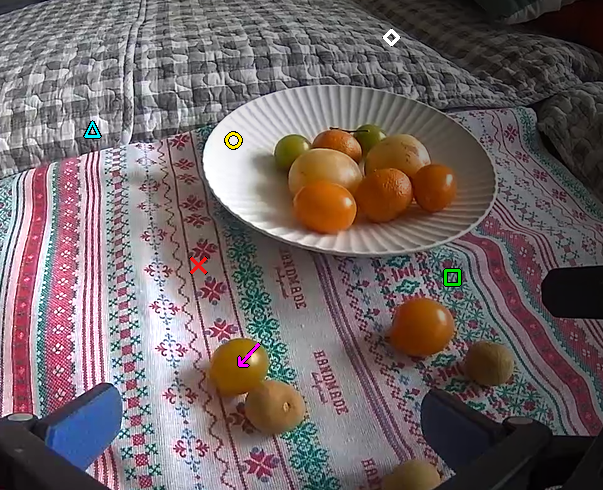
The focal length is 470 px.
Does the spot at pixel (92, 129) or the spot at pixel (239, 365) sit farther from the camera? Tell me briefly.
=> I think the spot at pixel (92, 129).
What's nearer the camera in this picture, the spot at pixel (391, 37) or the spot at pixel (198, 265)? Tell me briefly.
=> The spot at pixel (198, 265) is in front.
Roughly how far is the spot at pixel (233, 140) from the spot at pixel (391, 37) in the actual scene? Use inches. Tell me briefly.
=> About 10.1 inches.
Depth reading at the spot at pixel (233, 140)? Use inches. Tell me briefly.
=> Depth: 14.0 inches.
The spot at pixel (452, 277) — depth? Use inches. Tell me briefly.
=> Roughly 11.7 inches.
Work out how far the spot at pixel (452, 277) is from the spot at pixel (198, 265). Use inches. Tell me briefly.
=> My estimate is 6.5 inches.
